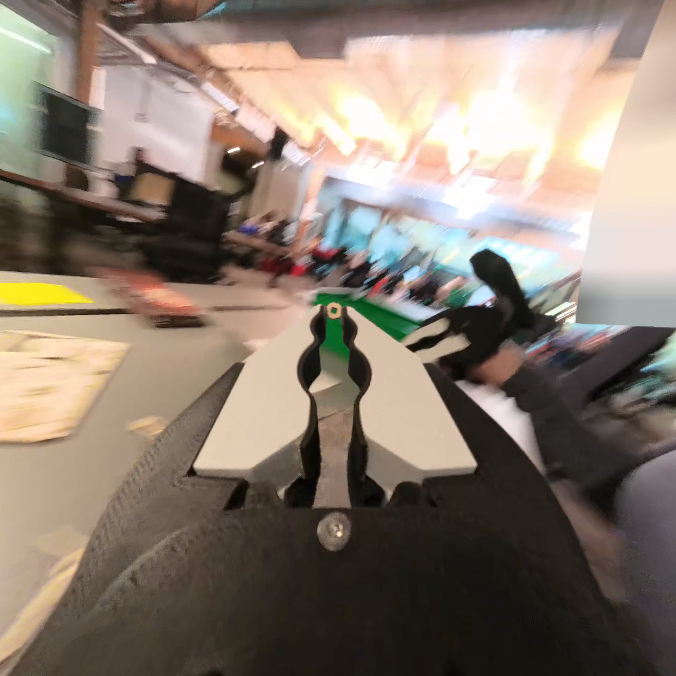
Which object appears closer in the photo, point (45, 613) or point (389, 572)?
point (389, 572)

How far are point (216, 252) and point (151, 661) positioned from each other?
2.450 metres

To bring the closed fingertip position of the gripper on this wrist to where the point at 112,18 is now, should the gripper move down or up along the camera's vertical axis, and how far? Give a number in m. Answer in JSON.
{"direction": "up", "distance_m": 4.015}

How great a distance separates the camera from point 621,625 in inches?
8.82

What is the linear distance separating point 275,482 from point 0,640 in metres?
0.153

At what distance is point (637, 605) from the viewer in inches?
8.38

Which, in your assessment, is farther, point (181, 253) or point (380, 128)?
point (380, 128)

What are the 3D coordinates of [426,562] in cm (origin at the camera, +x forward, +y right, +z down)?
(4.7, 1.4, 3.7)

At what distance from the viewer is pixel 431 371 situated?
9.3 cm

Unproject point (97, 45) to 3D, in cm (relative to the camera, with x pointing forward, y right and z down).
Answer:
(338.4, -287.1, -348.9)

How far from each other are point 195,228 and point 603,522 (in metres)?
2.337

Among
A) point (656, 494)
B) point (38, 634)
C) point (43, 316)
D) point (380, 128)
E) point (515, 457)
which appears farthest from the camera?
point (380, 128)

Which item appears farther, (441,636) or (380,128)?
(380,128)

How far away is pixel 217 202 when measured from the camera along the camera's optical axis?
198.2 cm

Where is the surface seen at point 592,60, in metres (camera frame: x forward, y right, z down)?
(2.558, 2.294, -2.501)

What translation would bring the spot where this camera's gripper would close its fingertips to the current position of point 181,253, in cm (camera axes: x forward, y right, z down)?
(185.0, -110.7, -58.3)

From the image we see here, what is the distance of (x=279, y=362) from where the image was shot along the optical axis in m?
0.096

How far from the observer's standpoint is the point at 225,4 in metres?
2.707

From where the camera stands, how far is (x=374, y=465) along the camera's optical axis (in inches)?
2.83

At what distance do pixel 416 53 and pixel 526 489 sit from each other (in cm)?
447.5

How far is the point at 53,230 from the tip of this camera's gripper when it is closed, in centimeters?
255.1

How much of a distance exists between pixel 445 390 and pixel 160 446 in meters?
0.078

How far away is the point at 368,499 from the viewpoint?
23.1 cm

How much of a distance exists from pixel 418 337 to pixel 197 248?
7.066 feet

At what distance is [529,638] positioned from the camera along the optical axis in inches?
1.54

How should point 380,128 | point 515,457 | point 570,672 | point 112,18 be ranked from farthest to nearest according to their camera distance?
point 380,128 > point 112,18 > point 515,457 > point 570,672

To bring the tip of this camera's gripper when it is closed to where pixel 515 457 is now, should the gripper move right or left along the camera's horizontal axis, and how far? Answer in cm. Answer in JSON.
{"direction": "right", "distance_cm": 4.2}
